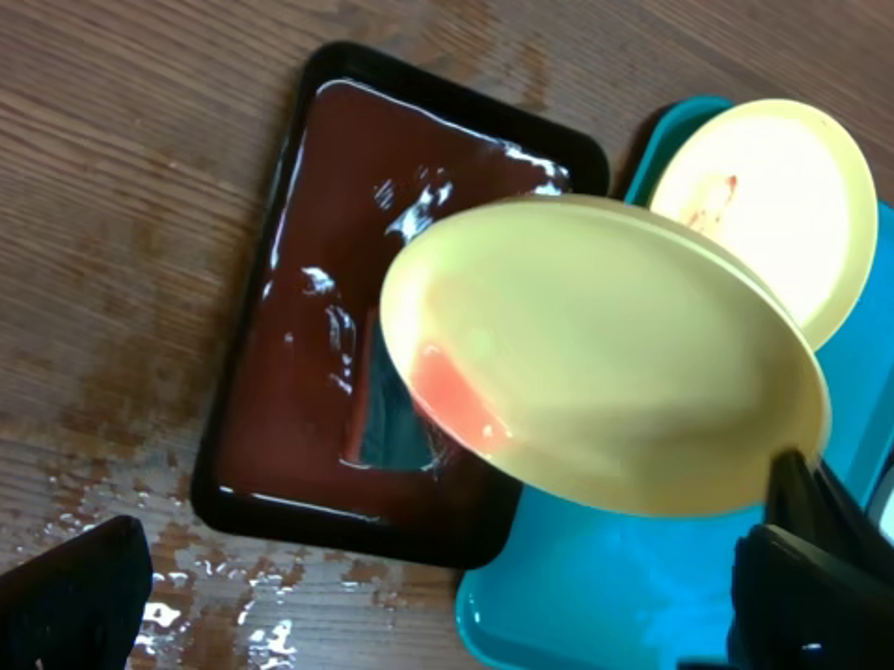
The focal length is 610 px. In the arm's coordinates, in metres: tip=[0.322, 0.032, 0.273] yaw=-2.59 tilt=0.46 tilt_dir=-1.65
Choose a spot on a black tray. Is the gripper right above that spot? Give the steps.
Black tray: pixel (313, 335)
Spot straight below the gripper: (311, 351)
Gap right in the image ≈ 0.001 m
Gap up in the image ≈ 0.010 m
Image right, in the arm's axes = (cos(yaw), sin(yaw)) = (cos(-2.59), sin(-2.59)) = (-0.852, -0.524)
Image up, in the arm's axes = (-sin(yaw), cos(yaw)) = (0.524, -0.852)
Move = gap right × image right + gap up × image up = 0.001 × (-0.852, -0.524) + 0.010 × (0.524, -0.852) = (0.004, -0.009) m
New position = tip + move = (0.322, 0.032) + (0.004, -0.009) = (0.326, 0.023) m
Length of the move = √(0.004² + (-0.009)²) = 0.010 m
Lined up (within 0.02 m)? 0.010 < 0.02, so yes
